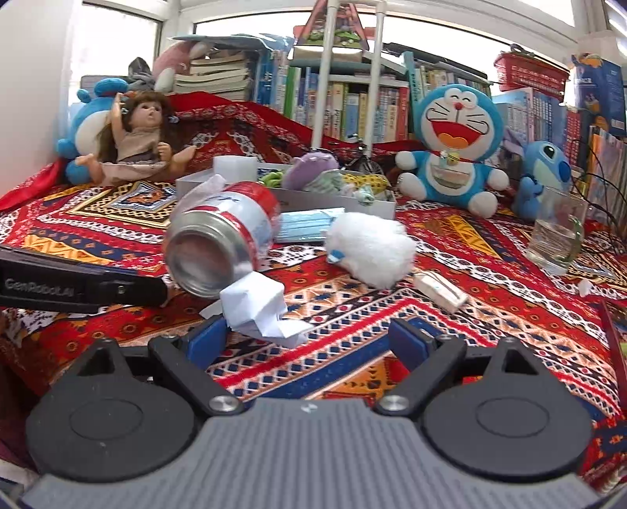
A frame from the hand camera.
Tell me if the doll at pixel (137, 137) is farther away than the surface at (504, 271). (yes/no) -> Yes.
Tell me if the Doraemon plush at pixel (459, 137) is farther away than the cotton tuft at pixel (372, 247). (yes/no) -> Yes.
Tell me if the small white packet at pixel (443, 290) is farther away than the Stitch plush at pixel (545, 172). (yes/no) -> No.
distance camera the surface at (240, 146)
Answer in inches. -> About 23.7 in.
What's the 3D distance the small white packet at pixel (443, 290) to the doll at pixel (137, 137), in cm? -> About 56.0 cm.
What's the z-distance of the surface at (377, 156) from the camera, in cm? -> About 58.7 cm.
